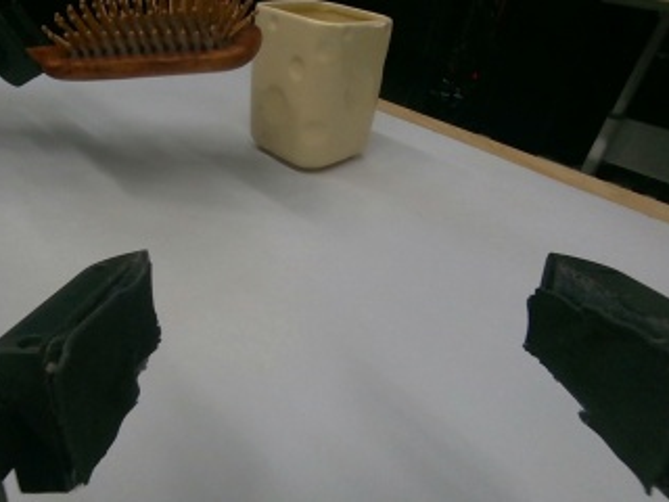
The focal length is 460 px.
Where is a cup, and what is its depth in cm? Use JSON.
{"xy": [318, 82], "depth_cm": 31.7}
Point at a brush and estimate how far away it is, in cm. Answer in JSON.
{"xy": [136, 40], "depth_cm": 26.9}
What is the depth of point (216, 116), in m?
0.442
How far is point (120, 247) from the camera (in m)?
0.262
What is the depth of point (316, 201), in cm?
32.7
